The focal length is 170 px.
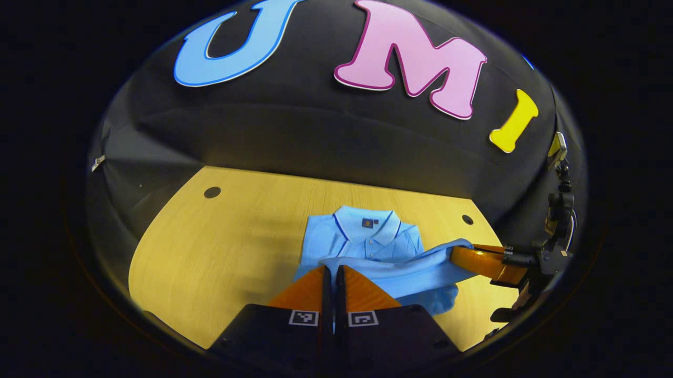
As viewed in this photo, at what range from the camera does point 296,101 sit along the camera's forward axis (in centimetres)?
28.7

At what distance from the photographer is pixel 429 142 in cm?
35.4

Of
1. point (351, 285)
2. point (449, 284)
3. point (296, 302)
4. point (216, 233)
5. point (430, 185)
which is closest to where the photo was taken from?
point (296, 302)

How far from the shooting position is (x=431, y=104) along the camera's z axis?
272 mm

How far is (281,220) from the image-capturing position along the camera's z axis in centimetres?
36.1

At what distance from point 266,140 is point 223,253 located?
1.018 feet

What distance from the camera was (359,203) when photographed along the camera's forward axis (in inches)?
17.65

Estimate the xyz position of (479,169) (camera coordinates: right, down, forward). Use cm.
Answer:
(47.8, -8.6, 40.2)

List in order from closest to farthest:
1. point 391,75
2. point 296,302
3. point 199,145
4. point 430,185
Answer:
point 296,302 < point 391,75 < point 199,145 < point 430,185

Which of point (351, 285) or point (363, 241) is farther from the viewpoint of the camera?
point (363, 241)

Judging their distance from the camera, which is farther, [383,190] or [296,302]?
[383,190]

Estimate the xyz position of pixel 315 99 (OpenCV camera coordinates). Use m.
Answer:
(-0.039, -0.210, 0.285)

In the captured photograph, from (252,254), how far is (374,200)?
348 millimetres

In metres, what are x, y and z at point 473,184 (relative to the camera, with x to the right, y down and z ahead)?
(0.502, -0.033, 0.459)

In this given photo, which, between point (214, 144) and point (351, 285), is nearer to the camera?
point (351, 285)

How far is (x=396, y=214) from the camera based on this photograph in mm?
429

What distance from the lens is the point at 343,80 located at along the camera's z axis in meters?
0.25

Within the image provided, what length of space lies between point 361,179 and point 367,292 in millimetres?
416

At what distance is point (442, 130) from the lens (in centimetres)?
32.2

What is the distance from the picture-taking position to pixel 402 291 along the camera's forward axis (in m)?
0.15

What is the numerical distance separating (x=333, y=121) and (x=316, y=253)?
0.31 metres

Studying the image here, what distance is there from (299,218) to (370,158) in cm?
24.2

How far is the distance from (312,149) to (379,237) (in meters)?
0.29
